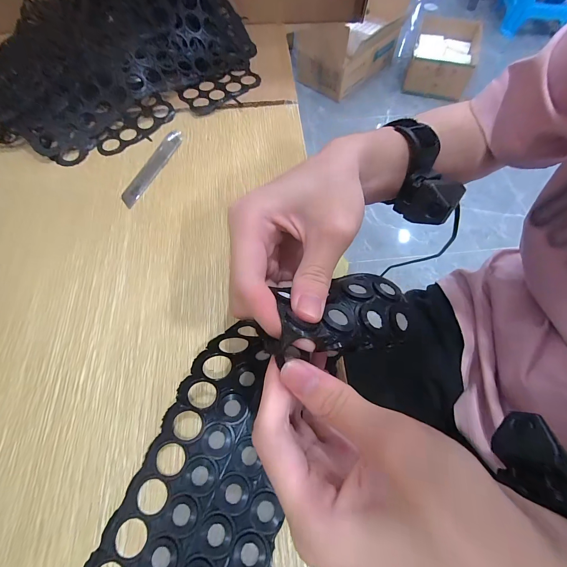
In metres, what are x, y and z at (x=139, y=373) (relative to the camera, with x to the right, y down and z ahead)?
(-0.109, 0.068, 0.219)

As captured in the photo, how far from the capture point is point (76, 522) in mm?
181

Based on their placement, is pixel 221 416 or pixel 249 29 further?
pixel 249 29

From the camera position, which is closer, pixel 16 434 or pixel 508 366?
pixel 16 434

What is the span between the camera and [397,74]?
1618 millimetres

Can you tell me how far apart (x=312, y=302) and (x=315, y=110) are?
1.652 metres

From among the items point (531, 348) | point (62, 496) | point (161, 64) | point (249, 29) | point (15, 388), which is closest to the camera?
point (62, 496)

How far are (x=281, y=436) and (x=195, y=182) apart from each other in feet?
0.862

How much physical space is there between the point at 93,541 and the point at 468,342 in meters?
0.370

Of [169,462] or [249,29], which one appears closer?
[169,462]

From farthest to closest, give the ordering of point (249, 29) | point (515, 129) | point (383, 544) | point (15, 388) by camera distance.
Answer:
point (249, 29), point (515, 129), point (15, 388), point (383, 544)

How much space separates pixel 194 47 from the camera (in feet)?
1.176

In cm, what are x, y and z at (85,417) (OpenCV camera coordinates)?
(-14.2, 9.6, 20.7)

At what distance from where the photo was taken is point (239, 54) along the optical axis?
0.384 meters

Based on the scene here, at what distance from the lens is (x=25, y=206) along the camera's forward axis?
0.971 ft

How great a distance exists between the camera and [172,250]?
0.263m

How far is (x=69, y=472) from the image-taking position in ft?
0.637

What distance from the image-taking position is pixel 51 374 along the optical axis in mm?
220

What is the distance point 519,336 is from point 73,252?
44.5 cm

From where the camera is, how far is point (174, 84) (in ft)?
1.132

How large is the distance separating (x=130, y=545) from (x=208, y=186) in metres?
0.286

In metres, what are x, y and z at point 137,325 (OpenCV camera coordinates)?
(-0.118, 0.034, 0.233)

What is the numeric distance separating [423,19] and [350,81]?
974mm
